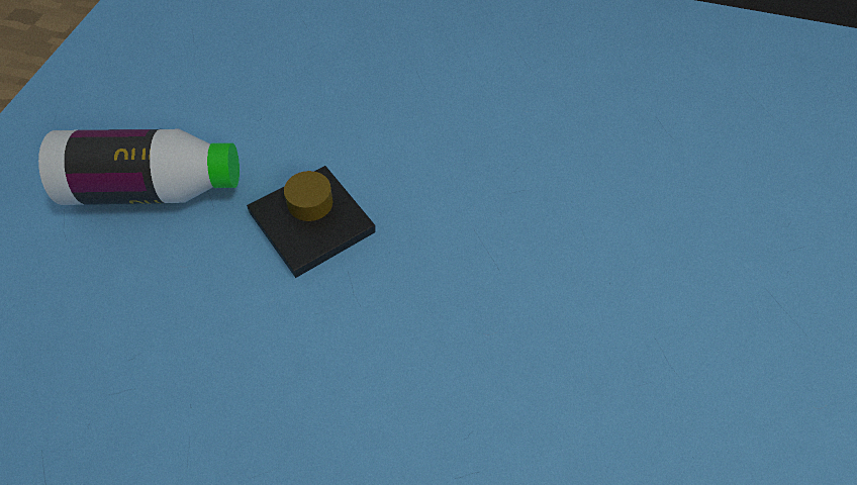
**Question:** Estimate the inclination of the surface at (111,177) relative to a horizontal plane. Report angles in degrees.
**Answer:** 56

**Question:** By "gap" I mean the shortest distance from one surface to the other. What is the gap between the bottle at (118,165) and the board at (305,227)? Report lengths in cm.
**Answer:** 1.4

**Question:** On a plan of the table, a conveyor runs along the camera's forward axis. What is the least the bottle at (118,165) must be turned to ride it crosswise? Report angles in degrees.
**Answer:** 4

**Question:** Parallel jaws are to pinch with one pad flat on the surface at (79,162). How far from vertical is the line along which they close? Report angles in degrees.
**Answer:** 32

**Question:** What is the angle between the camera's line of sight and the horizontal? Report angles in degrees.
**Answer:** 57

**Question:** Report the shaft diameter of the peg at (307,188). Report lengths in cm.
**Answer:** 3.1

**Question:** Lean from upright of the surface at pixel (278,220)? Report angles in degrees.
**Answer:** 90

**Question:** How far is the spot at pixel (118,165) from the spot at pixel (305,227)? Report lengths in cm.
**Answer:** 12.0

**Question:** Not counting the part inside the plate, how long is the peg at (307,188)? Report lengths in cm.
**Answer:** 1.5

